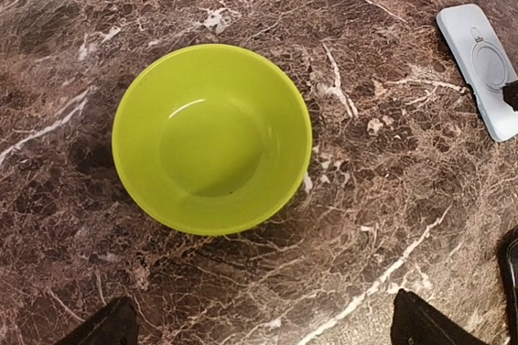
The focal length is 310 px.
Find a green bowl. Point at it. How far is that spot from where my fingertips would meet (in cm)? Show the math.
Where the fingertips would meet: at (265, 317), depth ~ 9.2 cm
Green bowl: at (212, 136), depth ~ 20.9 cm
Ahead = object depth - fingertip depth = 20.9 - 9.2 = 11.7 cm
Right of the fingertips ~ -3.3 cm
Down from the fingertips ~ -6.4 cm
Distance = sqrt(ahead**2 + right**2 + down**2) = sqrt(11.7**2 + (-3.3)**2 + (-6.4)**2) = 13.7 cm
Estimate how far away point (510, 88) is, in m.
0.212
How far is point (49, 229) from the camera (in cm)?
18.9
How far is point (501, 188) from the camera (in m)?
0.246
